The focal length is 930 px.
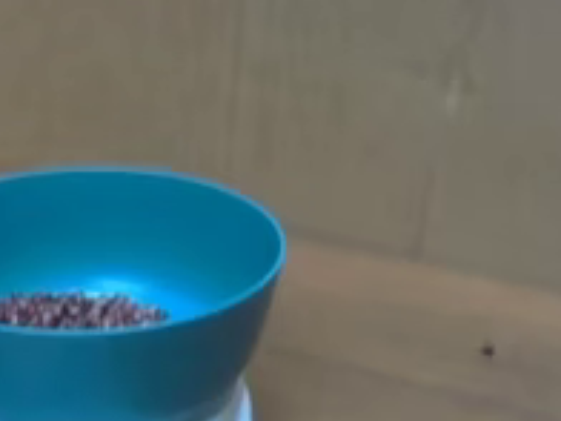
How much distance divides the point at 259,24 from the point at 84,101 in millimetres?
160

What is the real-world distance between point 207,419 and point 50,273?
130 mm

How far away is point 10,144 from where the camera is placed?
0.769m

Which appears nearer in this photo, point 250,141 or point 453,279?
point 453,279

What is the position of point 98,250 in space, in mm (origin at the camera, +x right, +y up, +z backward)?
(-93, -20, -467)

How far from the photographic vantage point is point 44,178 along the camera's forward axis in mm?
456

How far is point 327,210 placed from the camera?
0.677 metres

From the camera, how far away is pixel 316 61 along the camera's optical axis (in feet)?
2.132

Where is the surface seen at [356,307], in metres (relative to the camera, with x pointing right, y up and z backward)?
(0.045, -0.061, -0.582)

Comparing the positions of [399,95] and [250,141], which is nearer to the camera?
[399,95]

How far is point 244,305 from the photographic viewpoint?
346 mm

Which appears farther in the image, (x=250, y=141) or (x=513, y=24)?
(x=250, y=141)

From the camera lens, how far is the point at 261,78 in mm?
667

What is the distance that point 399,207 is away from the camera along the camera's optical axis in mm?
657

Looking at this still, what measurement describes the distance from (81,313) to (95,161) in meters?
0.329

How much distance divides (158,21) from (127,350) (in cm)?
41.0

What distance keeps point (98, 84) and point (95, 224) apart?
278 mm

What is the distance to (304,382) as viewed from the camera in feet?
1.622

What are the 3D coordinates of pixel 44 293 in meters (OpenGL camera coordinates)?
(-0.118, -0.041, -0.451)

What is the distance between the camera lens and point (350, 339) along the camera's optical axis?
21.30 inches

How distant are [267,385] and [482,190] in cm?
22.4
